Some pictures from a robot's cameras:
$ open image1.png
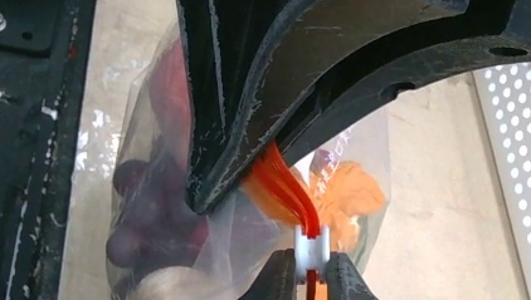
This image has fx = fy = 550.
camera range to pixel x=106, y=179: 360 millimetres
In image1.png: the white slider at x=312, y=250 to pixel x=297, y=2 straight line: 66 millimetres
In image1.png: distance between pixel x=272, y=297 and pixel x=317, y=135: 59 millimetres
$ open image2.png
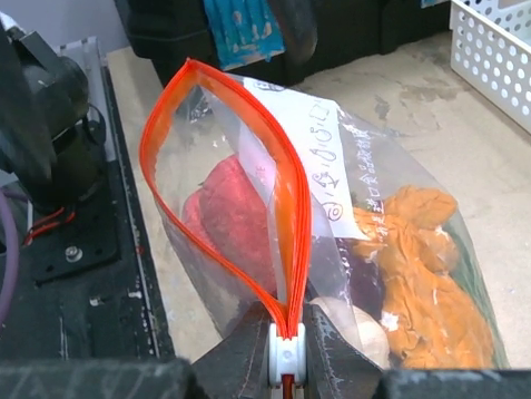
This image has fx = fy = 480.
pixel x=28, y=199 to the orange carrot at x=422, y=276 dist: 378 millimetres
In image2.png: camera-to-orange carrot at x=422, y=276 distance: 214 millimetres
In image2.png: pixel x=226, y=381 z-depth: 81 millimetres
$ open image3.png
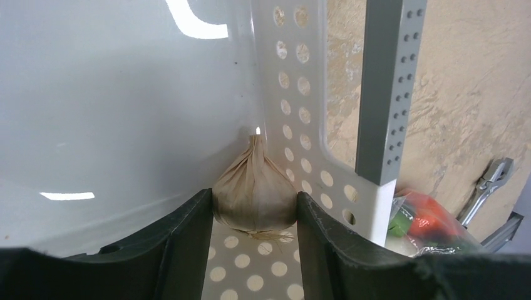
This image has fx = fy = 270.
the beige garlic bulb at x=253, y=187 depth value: 129 millimetres
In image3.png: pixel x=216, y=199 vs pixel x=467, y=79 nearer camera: Pixel x=216, y=199
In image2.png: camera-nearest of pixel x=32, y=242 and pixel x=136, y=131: Pixel x=32, y=242
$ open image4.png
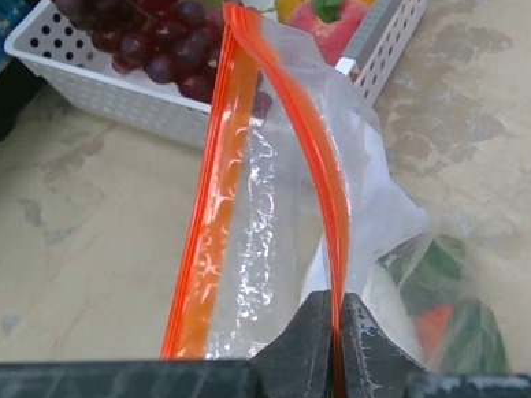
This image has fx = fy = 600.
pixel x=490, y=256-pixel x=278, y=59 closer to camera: Pixel x=278, y=59
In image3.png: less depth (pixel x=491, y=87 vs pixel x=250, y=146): Pixel x=250, y=146
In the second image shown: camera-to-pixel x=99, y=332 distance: 367 millimetres
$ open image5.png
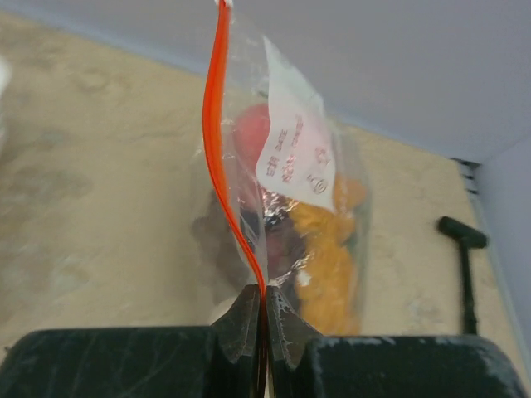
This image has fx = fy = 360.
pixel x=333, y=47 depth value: 429 millimetres
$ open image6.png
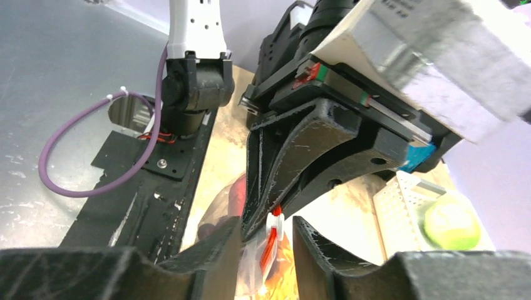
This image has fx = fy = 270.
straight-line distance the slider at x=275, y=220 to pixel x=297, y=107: 77 millimetres
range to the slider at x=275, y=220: 175 millimetres
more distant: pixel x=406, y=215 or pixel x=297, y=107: Pixel x=406, y=215
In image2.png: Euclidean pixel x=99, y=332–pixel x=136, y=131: 238 millimetres
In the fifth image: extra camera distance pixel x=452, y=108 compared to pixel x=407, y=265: 83 millimetres
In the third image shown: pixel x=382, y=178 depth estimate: 104 millimetres
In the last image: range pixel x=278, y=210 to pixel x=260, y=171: 29 millimetres
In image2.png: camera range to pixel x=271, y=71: 504 millimetres
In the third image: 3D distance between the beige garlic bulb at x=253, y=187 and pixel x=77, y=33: 96 millimetres
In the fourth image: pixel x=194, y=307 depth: 179 millimetres
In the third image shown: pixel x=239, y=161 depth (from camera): 140 millimetres
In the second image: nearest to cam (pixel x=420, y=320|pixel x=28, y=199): Pixel x=420, y=320
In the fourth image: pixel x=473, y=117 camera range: 412 millimetres
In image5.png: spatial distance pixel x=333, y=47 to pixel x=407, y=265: 275 millimetres
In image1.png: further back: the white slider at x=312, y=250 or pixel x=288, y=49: The white slider at x=312, y=250
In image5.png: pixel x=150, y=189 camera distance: 342 millimetres
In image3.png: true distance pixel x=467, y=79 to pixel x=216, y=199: 281 millimetres
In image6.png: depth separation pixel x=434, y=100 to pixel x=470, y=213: 446 millimetres
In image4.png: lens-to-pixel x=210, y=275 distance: 180 millimetres
